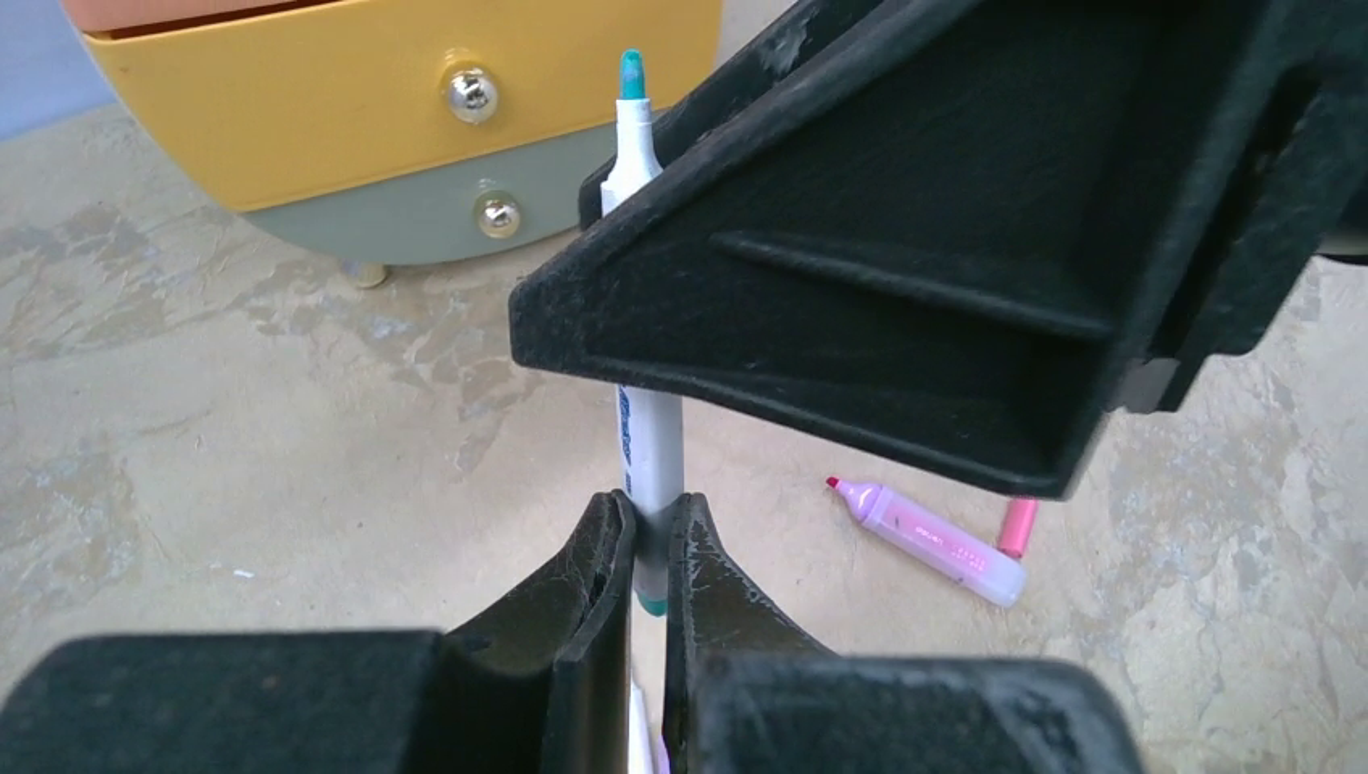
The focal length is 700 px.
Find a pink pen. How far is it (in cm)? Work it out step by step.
Position in the image: (967, 560)
Opposite edges: (827, 479), (1020, 592)
Span in the image = √((1020 - 827)² + (592 - 479)²) = 224 px
Real span ≈ 10.4 cm
Depth = focal length × real span / span in the image = 700 × 10.4 / 224 = 32.5 cm
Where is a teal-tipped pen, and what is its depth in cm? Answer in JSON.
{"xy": [634, 73], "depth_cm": 10.9}
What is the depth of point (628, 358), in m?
0.101
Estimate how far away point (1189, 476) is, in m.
0.370
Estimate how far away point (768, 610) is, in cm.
8.6
